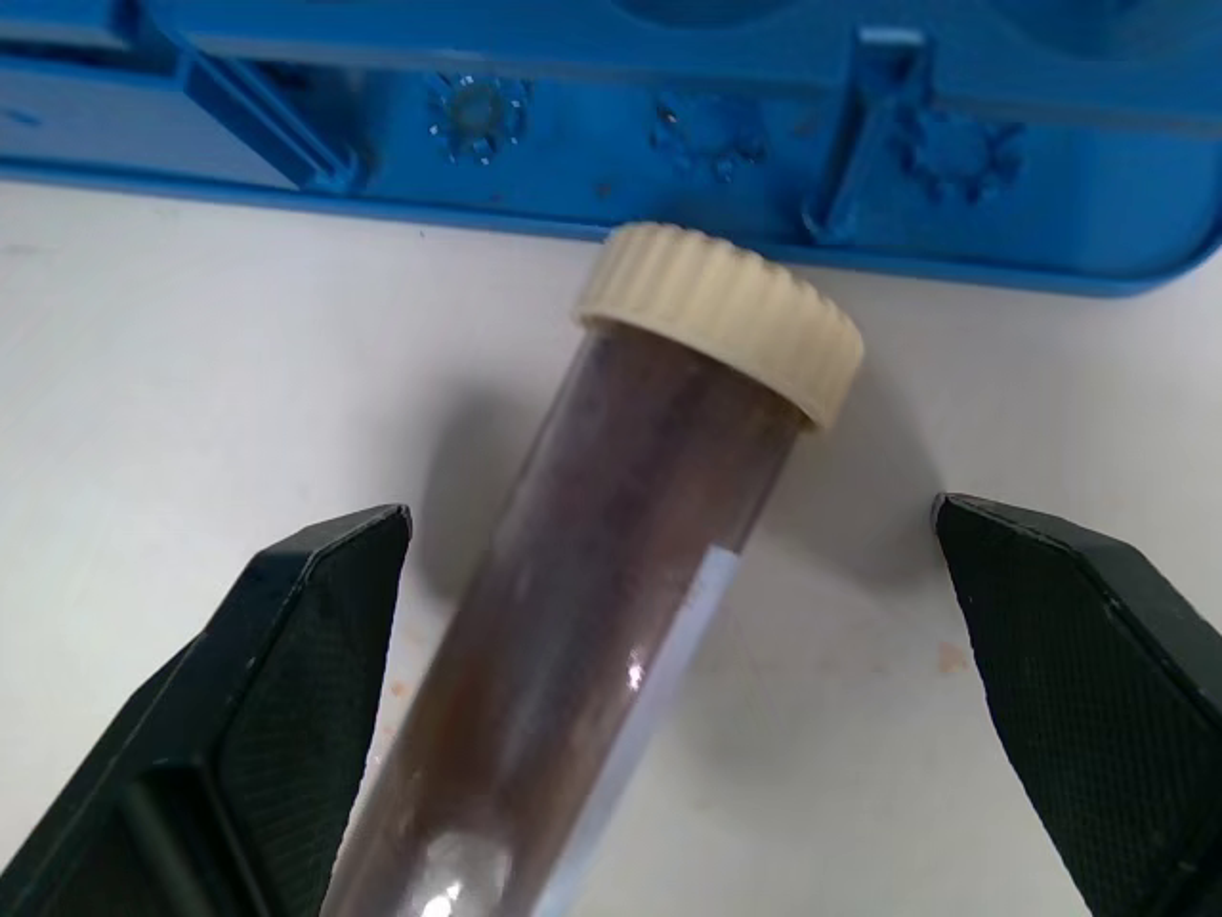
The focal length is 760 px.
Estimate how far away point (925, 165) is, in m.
0.095
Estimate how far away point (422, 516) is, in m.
0.109
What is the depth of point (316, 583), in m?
0.073
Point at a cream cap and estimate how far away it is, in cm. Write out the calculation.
Position in the image: (673, 281)
Opposite edges: (602, 257), (856, 371)
Apparent size = √((856 − 602)² + (371 − 257)²) = 278 px
Real size ≈ 3.2 cm
Distance = focal length × real size ÷ apparent size = 760 × 3.2 ÷ 278 = 8.7 cm
